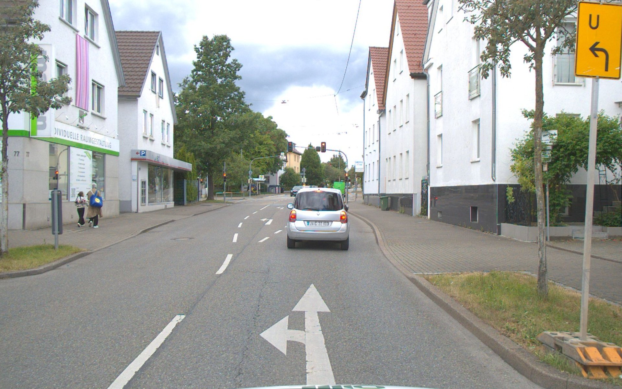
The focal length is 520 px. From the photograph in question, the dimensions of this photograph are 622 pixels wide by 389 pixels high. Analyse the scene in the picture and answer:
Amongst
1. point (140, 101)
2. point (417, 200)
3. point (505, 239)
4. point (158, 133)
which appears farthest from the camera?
point (158, 133)

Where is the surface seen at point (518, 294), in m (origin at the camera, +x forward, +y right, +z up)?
(6.99, 2.70, -1.32)

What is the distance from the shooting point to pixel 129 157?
3106cm

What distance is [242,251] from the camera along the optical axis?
13.0 meters

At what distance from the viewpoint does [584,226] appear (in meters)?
15.1

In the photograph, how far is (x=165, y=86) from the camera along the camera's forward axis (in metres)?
37.6

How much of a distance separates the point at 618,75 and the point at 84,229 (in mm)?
18882

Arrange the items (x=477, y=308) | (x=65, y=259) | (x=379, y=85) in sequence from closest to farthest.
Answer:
(x=477, y=308)
(x=65, y=259)
(x=379, y=85)

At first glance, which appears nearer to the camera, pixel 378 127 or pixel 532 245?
pixel 532 245

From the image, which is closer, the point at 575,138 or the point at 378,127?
the point at 575,138

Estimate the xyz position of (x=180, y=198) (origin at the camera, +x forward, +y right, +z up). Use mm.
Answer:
(44909, -11628, -596)

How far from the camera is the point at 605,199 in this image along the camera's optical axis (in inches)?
660

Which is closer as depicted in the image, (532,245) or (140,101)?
(532,245)

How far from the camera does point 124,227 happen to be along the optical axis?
69.0ft

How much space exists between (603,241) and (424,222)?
896cm

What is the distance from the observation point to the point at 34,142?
1849cm

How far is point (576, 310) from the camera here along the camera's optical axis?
6.38m

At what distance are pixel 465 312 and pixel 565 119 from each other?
10.6 metres

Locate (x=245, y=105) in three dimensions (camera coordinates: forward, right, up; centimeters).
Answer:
(6347, -863, 993)

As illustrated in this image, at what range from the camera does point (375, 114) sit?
43093 millimetres

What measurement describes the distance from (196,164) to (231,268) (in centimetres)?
4493

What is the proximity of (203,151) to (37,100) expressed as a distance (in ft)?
141

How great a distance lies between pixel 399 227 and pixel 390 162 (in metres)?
15.6
